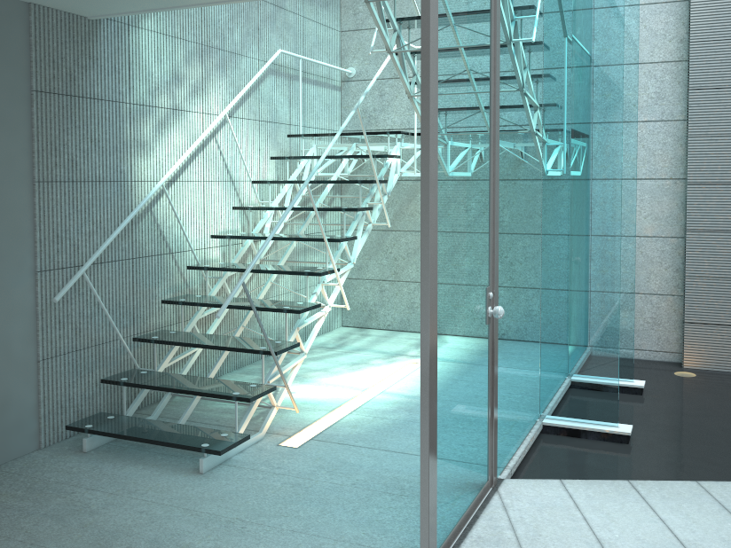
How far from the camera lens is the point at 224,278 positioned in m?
4.50

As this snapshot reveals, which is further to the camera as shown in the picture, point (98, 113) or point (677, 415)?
point (677, 415)

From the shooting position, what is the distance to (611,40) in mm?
3740

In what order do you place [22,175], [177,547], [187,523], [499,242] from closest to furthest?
[177,547], [187,523], [499,242], [22,175]

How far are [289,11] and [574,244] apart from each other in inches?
111

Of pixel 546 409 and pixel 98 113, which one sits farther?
pixel 546 409

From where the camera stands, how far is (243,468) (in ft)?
11.0

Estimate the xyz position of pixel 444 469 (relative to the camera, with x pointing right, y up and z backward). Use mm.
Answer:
(250, -623, -2572)

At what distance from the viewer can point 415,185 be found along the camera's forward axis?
618 centimetres

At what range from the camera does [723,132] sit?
16.9 feet

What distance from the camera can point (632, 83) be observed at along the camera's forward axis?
4.60m

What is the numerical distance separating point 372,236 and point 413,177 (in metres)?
0.59

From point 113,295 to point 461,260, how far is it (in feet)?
6.77

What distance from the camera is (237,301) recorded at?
409 cm

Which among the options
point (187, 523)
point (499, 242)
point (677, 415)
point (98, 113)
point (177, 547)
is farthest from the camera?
point (677, 415)

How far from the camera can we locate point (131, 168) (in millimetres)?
4031

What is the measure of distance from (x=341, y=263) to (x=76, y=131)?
5.55ft

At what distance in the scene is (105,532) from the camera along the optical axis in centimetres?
276

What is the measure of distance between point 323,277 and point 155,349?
955 millimetres

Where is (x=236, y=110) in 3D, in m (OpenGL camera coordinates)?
(-0.82, 1.04, -4.92)

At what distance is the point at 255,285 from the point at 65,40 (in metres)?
2.16

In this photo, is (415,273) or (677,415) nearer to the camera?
(677,415)

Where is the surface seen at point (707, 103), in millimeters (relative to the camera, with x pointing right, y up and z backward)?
(2242, 1121, -5166)
